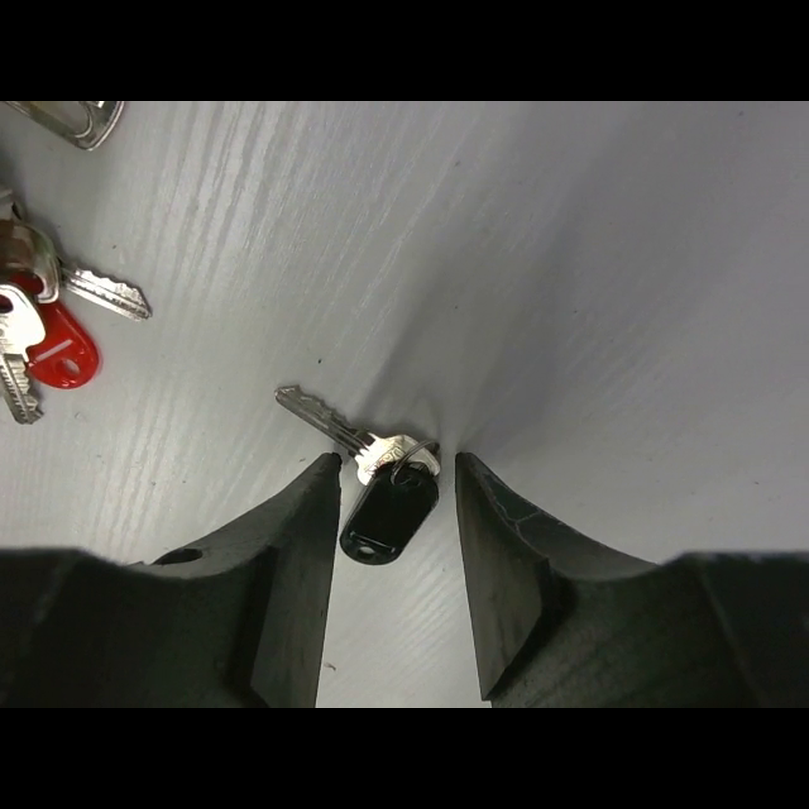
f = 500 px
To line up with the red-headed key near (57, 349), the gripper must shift left.
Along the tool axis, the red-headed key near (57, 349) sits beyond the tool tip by 16 millimeters.
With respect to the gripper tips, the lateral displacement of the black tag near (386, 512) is 4 millimeters left.
